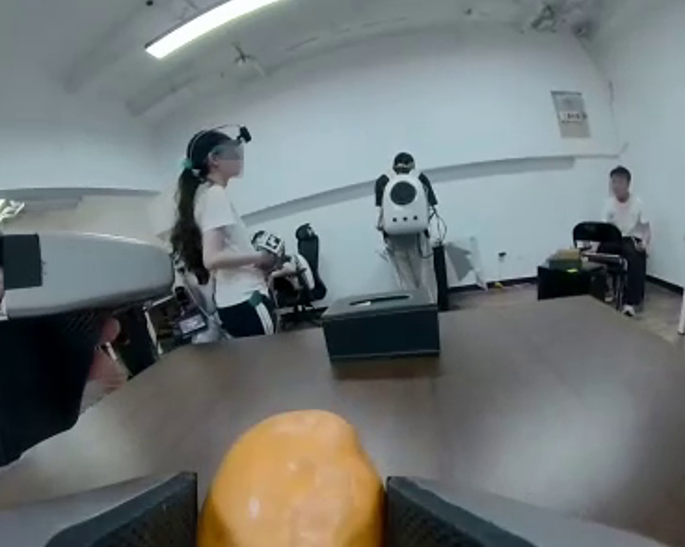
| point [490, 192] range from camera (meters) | 3.49 |
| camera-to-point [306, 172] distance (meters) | 3.69 |
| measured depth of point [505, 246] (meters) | 3.57 |
